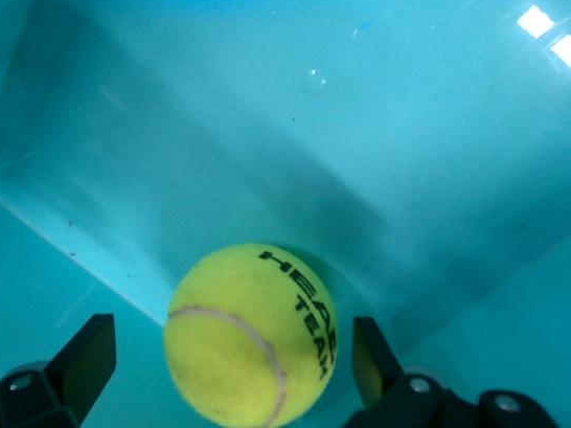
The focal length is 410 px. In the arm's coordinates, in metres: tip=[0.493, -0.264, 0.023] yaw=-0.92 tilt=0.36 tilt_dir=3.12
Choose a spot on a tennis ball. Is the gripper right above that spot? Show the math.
Tennis ball: at (251, 331)
Where the gripper would land: (237, 325)
Gap right in the image ≈ 0.013 m
Gap up in the image ≈ 0.025 m
Image right, in the arm's axes = (cos(yaw), sin(yaw)) = (cos(-0.92), sin(-0.92)) = (0.606, -0.796)
Image up, in the arm's axes = (-sin(yaw), cos(yaw)) = (0.796, 0.606)
Move = gap right × image right + gap up × image up = 0.013 × (0.606, -0.796) + 0.025 × (0.796, 0.606) = (0.028, 0.005) m
Goal = tip + move = (0.493, -0.264) + (0.028, 0.005) = (0.521, -0.259) m
Distance to move = √(0.028² + 0.005²) = 0.028 m
Lined up (within 0.02 m)? 0.028 ≥ 0.02, so no
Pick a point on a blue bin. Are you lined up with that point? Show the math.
Blue bin: at (362, 98)
Where the gripper would land: (237, 325)
Gap right in the image ≈ 0.042 m
Gap up in the image ≈ 0.090 m
Image right, in the arm's axes = (cos(yaw), sin(yaw)) = (cos(-0.92), sin(-0.92)) = (0.606, -0.796)
Image up, in the arm's axes = (-sin(yaw), cos(yaw)) = (0.796, 0.606)
Move = gap right × image right + gap up × image up = 0.042 × (0.606, -0.796) + 0.090 × (0.796, 0.606) = (0.097, 0.021) m
Goal = tip + move = (0.493, -0.264) + (0.097, 0.021) = (0.590, -0.243) m
Distance to move = √(0.097² + 0.021²) = 0.099 m
Lined up (within 0.02 m)? 0.099 ≥ 0.02, so no
